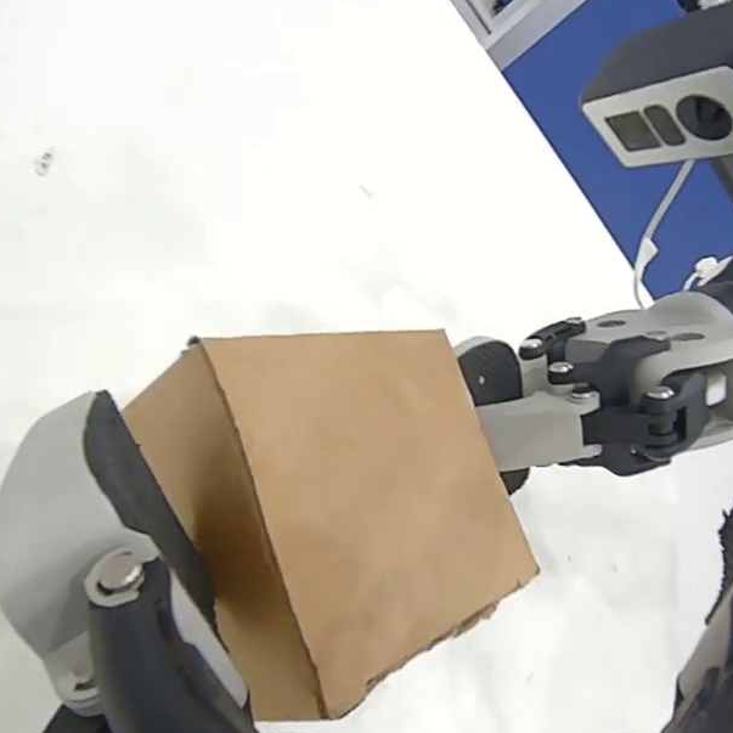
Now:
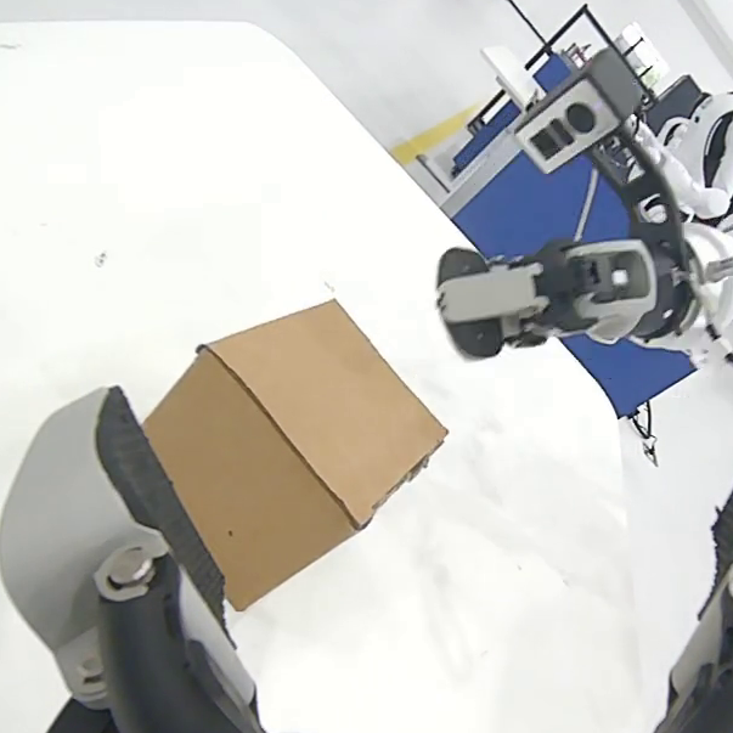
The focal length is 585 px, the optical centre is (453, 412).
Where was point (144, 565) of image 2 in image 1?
on the gripper
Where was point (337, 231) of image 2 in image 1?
[378, 110]
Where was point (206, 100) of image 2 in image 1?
out of view
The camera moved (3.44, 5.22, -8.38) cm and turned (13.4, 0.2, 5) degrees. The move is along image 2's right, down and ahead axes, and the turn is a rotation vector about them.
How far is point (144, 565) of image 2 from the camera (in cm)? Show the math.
Same point in image 1: it moves with the camera, so can't triangulate
Depth by eye: about 7.3 cm
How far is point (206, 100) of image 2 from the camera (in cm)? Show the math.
Same point in image 1: out of view, so can't triangulate
Depth by eye: about 42.5 cm
